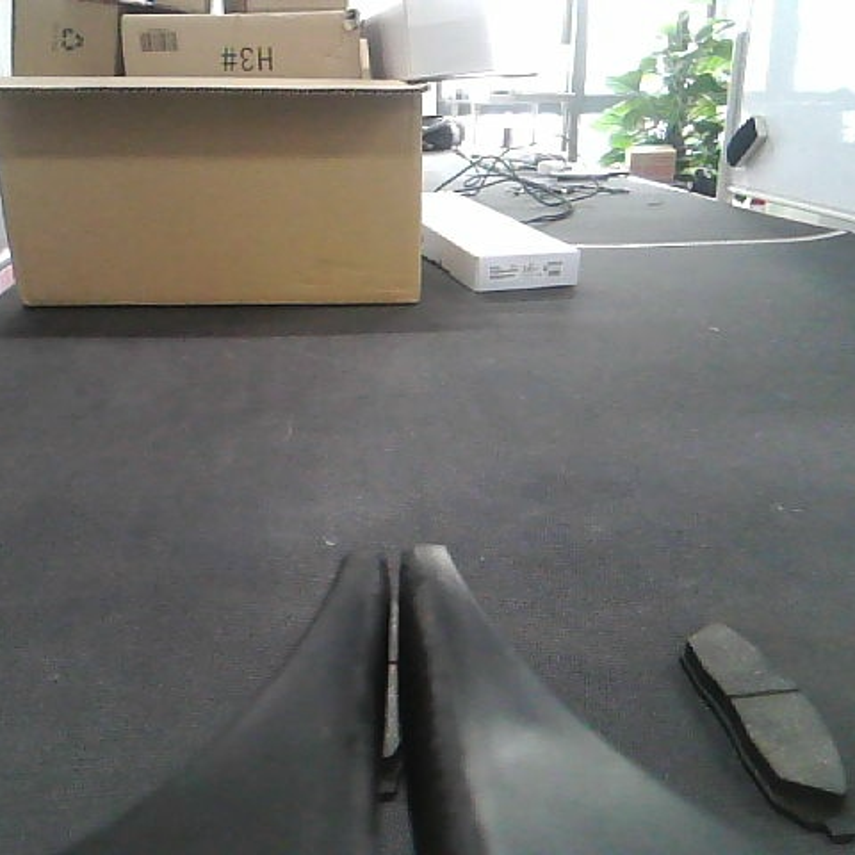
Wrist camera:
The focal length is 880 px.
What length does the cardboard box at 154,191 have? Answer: 44.9 centimeters
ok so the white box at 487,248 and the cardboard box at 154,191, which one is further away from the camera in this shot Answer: the white box
